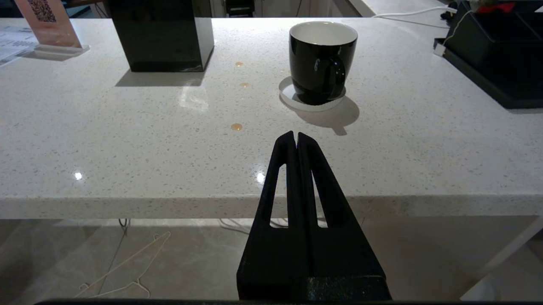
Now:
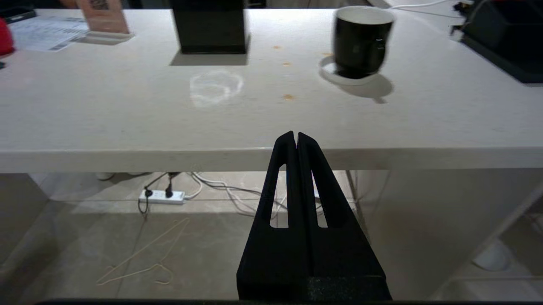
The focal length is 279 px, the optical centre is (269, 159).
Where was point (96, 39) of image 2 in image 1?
[46, 54]
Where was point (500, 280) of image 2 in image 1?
out of view
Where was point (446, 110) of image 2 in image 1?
[416, 144]
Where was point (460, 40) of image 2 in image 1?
[443, 55]
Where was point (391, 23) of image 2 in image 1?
[352, 43]
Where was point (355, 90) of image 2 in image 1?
[315, 117]
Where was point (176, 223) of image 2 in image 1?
[156, 238]
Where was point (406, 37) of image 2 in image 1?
[384, 51]
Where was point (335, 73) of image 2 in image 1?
[295, 96]
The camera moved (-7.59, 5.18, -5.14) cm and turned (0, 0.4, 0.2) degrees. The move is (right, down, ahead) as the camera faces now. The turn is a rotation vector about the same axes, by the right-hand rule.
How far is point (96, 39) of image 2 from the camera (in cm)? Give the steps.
Match in image 1: (46, 54)
Lens distortion: small
With the camera's turn undone = (46, 54) rotated by (0, -0.4, -0.2) degrees = (42, 54)
Disparity in x = 42 − 96 = -54 px
Pixels from centre = 42 − 269 = -227 px
Depth = (focal length × move right − pixels from centre × move ahead) ÷ disparity = (279 × (-7.59) − (-227) × (-5.14)) ÷ (-54) = (-2117.61 − 1166.78) ÷ (-54) = -3284.39 ÷ (-54) = 60.8 cm
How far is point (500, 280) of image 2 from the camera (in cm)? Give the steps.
Match in image 1: out of view, so can't triangulate
Depth by eye ≈ 61.2 cm
